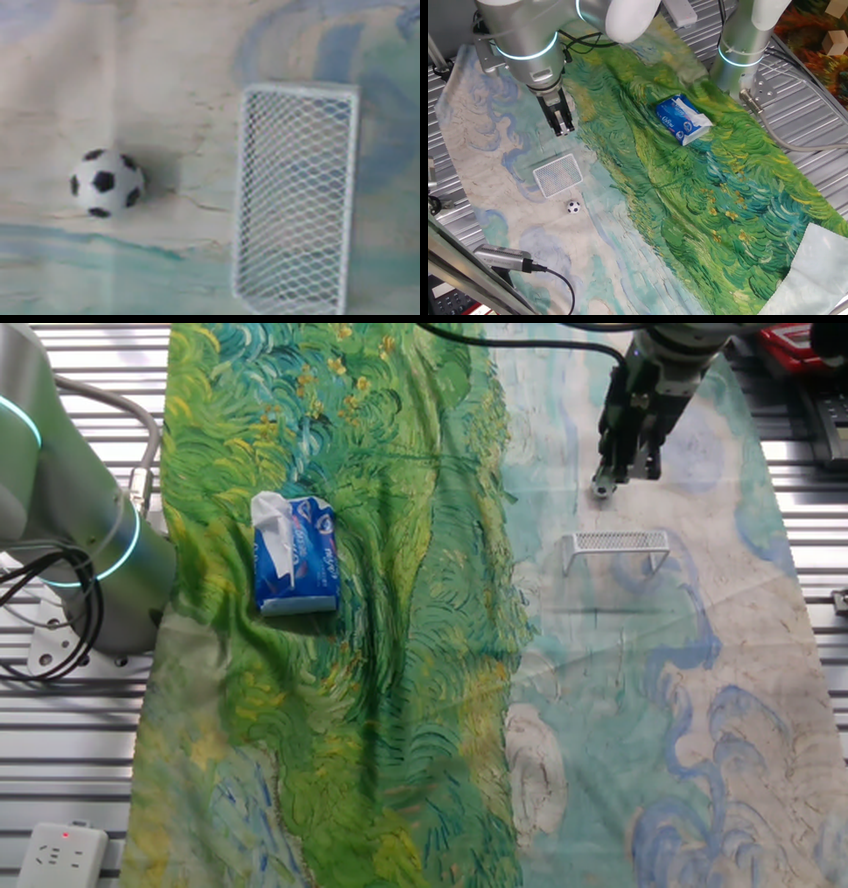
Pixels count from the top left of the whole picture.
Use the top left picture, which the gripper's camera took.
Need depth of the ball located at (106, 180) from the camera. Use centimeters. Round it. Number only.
43

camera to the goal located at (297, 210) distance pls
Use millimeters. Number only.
441

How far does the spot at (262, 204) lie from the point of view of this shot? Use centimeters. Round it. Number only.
44

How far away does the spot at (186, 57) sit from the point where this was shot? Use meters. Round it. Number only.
0.45

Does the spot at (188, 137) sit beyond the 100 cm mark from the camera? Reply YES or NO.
NO

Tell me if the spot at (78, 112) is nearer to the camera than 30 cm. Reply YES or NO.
NO

